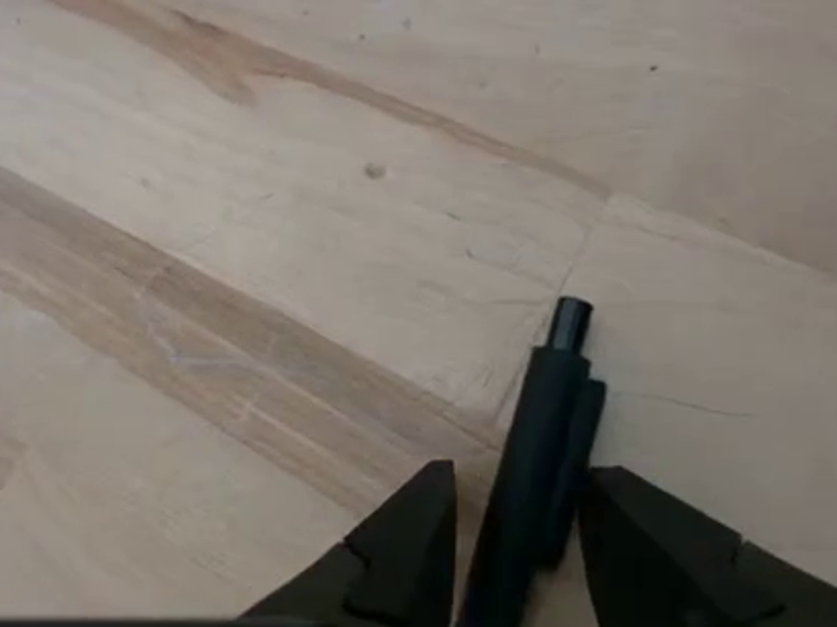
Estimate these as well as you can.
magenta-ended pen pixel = Not in the image
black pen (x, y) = x=533, y=454
